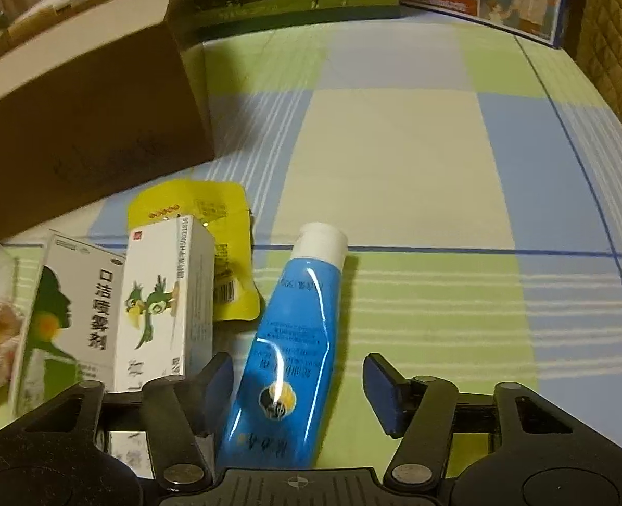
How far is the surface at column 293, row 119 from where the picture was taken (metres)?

I'd estimate 0.304 m.

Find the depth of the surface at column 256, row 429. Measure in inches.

Roughly 6.3 in from the viewpoint.

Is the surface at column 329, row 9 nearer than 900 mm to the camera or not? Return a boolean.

true

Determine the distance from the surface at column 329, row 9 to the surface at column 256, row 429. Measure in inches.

Approximately 17.9 in.

